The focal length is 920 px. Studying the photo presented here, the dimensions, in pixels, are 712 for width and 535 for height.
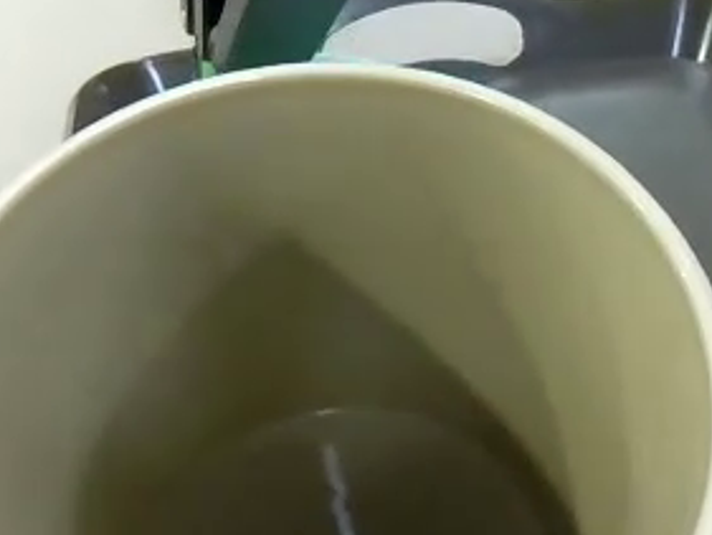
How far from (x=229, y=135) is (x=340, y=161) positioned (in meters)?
0.016

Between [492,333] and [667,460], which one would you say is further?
[492,333]

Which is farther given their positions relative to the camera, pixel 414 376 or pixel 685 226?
pixel 685 226

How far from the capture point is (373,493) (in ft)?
0.559

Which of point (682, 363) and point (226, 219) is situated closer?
point (682, 363)

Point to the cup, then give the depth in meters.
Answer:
(325, 432), 0.169 meters

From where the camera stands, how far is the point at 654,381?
105 mm

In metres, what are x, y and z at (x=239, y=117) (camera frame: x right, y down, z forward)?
(-0.016, -0.020, 0.123)

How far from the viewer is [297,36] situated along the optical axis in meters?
0.229

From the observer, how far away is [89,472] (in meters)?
0.134

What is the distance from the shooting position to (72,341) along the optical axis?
126mm

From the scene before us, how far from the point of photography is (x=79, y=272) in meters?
0.123

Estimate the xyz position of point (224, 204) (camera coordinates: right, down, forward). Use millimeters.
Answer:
(-19, -9, 132)

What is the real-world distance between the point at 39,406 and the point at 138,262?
0.025m

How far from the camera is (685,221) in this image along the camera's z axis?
1.019ft

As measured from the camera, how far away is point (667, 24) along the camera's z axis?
14.66 inches

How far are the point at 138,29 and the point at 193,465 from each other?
0.317 metres

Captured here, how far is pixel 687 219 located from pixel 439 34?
0.485 ft
